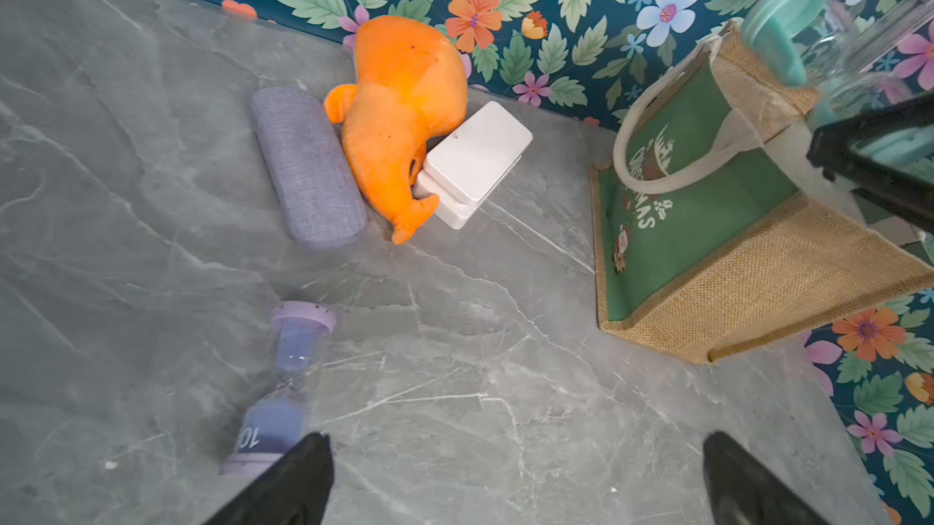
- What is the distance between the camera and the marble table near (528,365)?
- Around 36.9 centimeters
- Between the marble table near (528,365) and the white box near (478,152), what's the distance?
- Around 20.7 centimeters
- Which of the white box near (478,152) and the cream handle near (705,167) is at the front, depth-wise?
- The cream handle
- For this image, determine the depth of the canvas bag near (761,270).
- Around 32.6 centimeters
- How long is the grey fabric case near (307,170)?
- Around 15.5 centimeters
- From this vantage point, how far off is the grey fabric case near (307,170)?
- Around 31.5 centimeters
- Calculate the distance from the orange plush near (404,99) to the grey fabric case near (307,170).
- Around 10.6 centimeters
